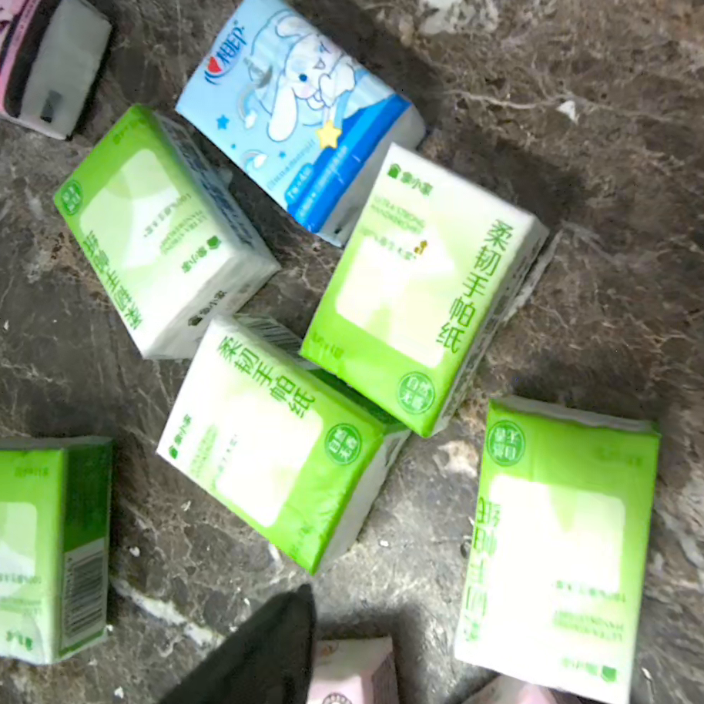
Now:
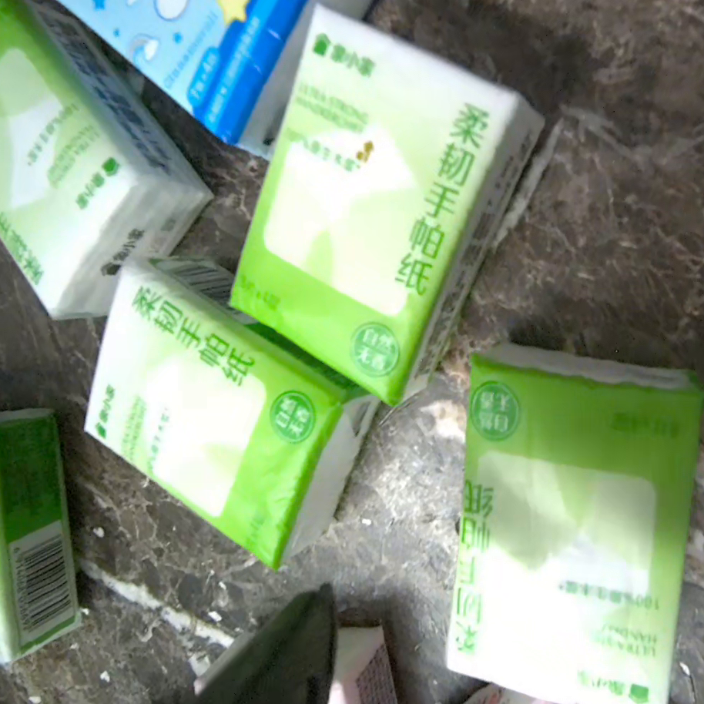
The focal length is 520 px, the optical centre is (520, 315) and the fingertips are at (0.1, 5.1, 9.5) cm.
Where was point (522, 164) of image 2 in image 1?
[531, 261]
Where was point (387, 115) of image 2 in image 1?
[439, 223]
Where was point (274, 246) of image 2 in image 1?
[343, 311]
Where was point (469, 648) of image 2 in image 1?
[474, 638]
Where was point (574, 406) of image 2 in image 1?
[566, 440]
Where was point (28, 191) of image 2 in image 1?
[141, 256]
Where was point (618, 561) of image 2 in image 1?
[596, 563]
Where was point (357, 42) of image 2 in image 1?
[421, 171]
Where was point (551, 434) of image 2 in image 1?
[548, 462]
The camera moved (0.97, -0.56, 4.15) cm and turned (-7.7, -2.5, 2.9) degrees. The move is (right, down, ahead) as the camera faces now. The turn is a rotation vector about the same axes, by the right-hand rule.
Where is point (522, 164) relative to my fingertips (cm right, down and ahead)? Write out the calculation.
Same point in image 1: (531, 261)
Lens distortion: small
With the camera's turn undone = (531, 261) rotated by (7.7, 2.5, -2.9) degrees = (550, 188)
Shift in x = 550 - 522 = 28 px
Pixels from centre = 550 - 520 = 30 px
Depth = (focal length · move right - pixels from centre · move ahead) / shift = (520 · 0.97 - 30 · 4.15) / 28 = (504.4 - 124.5) / 28 = 379.9 / 28 = 13.6 cm
Right of the camera ≈ 0.1 cm
Down from the camera ≈ -3.7 cm
Offset = (right, down, depth) - fingertips = (0.1, -3.7, 13.6) - (0.1, 5.1, 9.5) = (0.0, -8.8, 4.1) cm
Between the fingers? no
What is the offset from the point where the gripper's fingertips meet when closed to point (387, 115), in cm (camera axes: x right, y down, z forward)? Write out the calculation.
Same point in image 1: (439, 223)
Lens distortion: small
With the camera's turn undone = (439, 223) rotated by (7.7, 2.5, -2.9) degrees = (453, 153)
Shift in x = 453 - 387 = 66 px
Pixels from centre = 453 - 520 = -67 px
Depth = (focal length · move right - pixels from centre · move ahead) / shift = (520 · 0.97 - (-67) · 4.15) / 66 = (504.4 - (-278.05)) / 66 = 782.45 / 66 = 11.9 cm
Right of the camera ≈ -3.0 cm
Down from the camera ≈ -4.3 cm
Offset = (right, down, depth) - fingertips = (-3.0, -4.3, 11.9) - (0.1, 5.1, 9.5) = (-3.1, -9.4, 2.4) cm
Between the fingers? no
